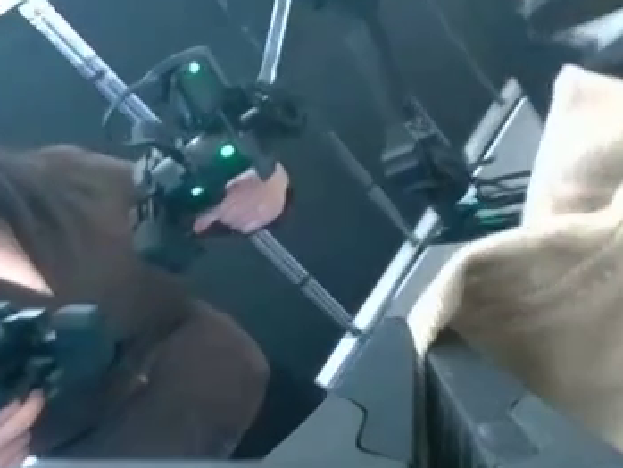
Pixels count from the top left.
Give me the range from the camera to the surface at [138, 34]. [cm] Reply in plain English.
The surface at [138, 34] sits about 210.3cm away.

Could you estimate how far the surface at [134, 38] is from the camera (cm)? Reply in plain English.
Maybe 209.3cm.

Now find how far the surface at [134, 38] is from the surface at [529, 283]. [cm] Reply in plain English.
Straight line: 220.5cm.

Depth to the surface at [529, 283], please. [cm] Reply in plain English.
The camera is 10.0cm from the surface at [529, 283].

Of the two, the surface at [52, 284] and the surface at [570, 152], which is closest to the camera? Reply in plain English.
The surface at [570, 152], I think.

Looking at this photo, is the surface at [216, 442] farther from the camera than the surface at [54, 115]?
No

